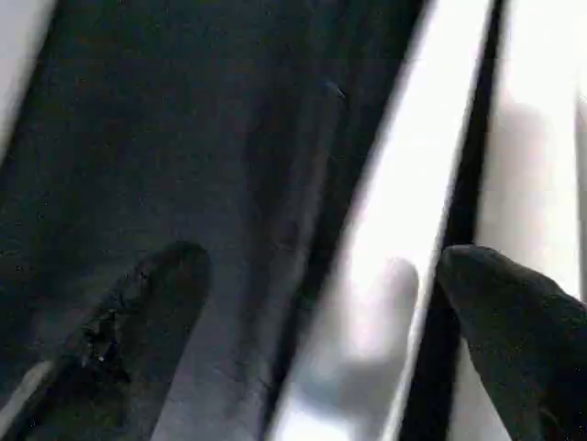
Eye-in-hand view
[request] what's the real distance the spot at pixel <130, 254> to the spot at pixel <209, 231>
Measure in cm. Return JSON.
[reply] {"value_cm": 4.0}
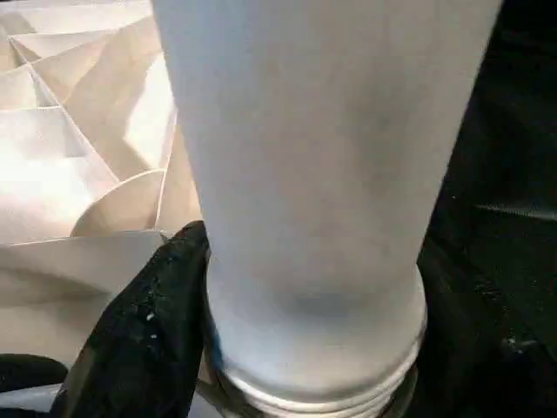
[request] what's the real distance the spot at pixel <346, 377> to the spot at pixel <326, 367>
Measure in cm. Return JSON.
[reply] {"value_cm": 0.5}
